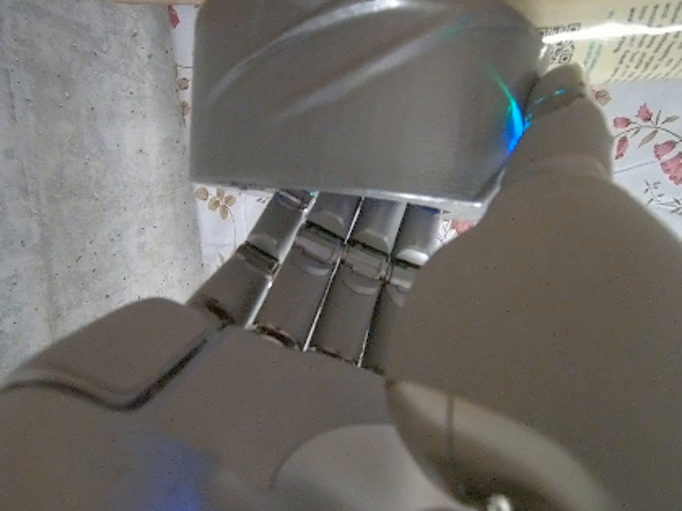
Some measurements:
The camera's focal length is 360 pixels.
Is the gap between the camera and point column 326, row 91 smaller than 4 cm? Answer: No
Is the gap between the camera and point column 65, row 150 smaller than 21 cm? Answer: No
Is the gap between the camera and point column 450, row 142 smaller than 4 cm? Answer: No
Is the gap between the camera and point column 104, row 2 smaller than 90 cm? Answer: Yes
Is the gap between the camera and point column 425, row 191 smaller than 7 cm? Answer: No
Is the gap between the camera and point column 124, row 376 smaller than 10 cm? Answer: Yes
